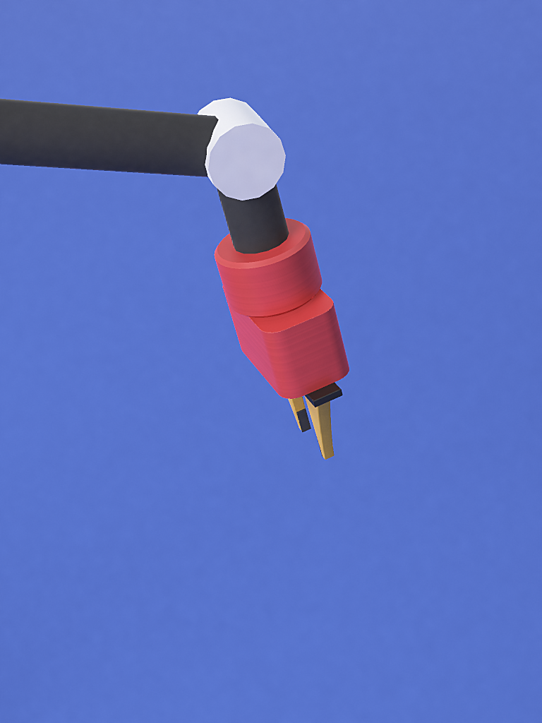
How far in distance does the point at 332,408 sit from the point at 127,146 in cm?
87.4

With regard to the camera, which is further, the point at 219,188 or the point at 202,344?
the point at 202,344

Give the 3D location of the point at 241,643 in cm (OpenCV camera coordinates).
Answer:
(-3.1, 29.5, 118.3)

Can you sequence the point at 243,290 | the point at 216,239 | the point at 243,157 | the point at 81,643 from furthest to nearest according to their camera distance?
1. the point at 216,239
2. the point at 81,643
3. the point at 243,290
4. the point at 243,157

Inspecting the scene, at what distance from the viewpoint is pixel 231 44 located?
3120mm

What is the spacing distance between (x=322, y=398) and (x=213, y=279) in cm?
112.6

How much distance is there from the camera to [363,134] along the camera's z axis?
8.024ft

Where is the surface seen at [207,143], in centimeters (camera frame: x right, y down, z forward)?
(-4.1, -14.1, 73.1)

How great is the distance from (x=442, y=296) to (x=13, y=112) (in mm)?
1189

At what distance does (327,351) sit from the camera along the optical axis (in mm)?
794

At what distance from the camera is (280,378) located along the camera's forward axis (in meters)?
0.796

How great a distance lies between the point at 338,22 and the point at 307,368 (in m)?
2.629

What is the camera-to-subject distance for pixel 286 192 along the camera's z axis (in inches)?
86.69

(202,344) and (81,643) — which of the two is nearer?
(81,643)

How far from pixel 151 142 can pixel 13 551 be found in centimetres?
75.0

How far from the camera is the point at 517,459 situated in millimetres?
1419

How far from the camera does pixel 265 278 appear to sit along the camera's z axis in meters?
0.772

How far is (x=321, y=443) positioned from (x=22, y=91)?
89.05 inches

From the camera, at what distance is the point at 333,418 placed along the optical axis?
152.7 centimetres

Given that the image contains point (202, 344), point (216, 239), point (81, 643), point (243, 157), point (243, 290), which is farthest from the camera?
point (216, 239)

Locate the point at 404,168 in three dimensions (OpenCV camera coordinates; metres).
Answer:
(0.267, -0.387, 2.265)

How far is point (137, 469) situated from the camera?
1457mm
